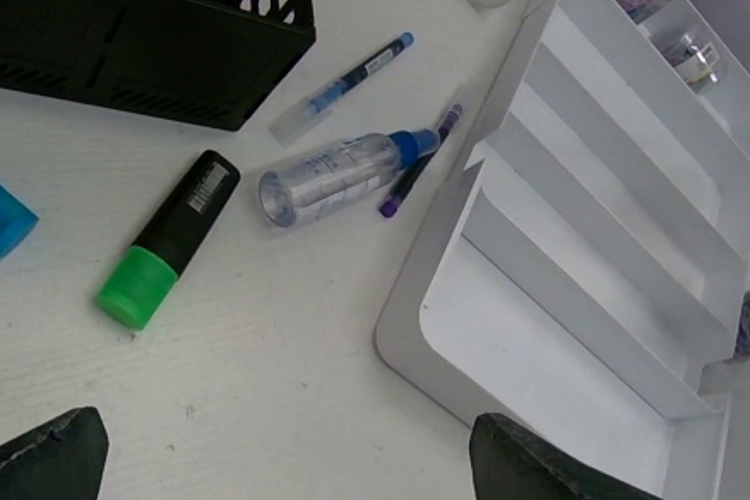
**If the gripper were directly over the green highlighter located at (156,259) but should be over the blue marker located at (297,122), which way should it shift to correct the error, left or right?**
right

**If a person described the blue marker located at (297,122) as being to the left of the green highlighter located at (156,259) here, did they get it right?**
no

